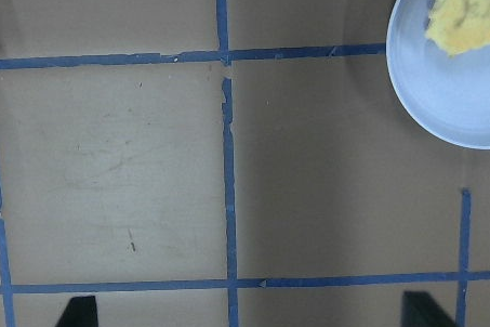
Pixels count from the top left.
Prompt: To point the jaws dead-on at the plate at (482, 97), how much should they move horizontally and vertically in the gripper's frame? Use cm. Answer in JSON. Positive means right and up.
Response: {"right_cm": 25.5, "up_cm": 4.8}

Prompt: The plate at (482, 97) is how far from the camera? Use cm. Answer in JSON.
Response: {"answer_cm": 48.8}

